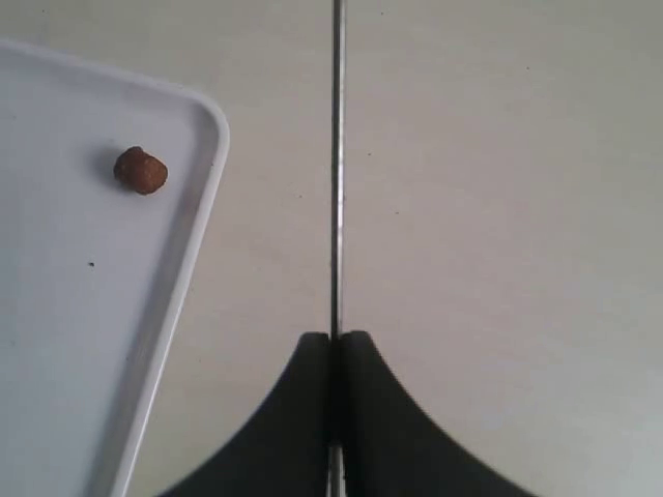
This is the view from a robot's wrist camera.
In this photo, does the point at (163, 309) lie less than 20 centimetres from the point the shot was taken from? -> no
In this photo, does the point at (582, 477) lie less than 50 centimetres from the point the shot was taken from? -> yes
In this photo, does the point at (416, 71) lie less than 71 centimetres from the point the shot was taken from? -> yes
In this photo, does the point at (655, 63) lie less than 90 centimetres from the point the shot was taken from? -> yes
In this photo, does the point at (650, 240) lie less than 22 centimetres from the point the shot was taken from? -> no
